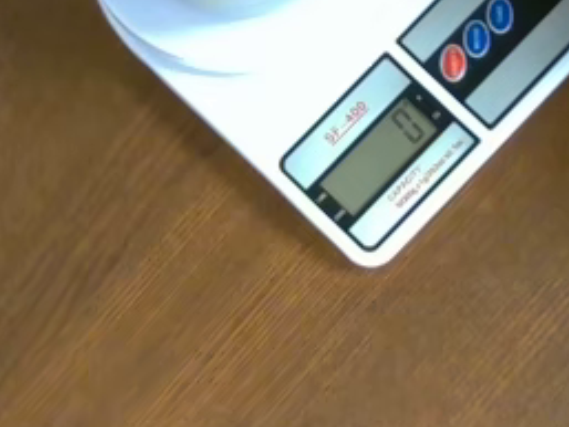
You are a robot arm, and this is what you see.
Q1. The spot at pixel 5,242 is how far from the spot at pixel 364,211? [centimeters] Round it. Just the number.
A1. 17

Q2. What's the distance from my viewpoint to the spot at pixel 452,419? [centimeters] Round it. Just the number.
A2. 30

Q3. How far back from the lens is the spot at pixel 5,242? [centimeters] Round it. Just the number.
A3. 34

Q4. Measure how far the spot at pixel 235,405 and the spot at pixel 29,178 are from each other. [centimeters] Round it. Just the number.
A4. 15

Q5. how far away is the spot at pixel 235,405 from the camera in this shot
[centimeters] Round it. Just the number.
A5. 31

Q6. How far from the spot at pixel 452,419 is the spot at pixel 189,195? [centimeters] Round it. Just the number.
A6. 15

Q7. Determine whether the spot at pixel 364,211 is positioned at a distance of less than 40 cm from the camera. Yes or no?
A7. yes

